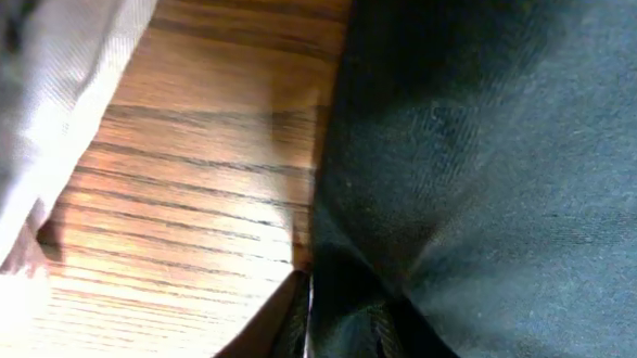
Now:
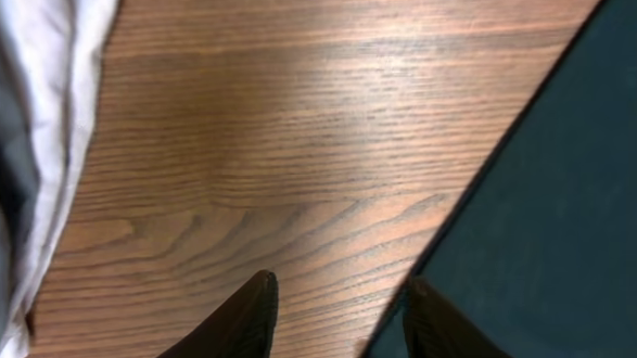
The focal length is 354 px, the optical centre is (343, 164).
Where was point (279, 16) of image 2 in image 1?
out of view
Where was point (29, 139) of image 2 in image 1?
out of view
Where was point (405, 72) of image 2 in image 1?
out of view
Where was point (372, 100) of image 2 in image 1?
out of view
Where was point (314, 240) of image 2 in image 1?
out of view
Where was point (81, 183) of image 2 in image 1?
out of view
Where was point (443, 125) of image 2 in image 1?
out of view
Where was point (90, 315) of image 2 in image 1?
[177, 255]
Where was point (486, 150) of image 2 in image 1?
out of view
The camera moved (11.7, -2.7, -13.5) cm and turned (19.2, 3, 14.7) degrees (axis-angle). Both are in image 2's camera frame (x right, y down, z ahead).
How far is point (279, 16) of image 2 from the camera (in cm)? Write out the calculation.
In image 1: out of view, so can't triangulate
Depth by eye ≈ 18.5 cm
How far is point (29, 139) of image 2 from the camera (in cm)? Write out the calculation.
In image 1: out of view, so can't triangulate
Depth by eye ≈ 16.1 cm
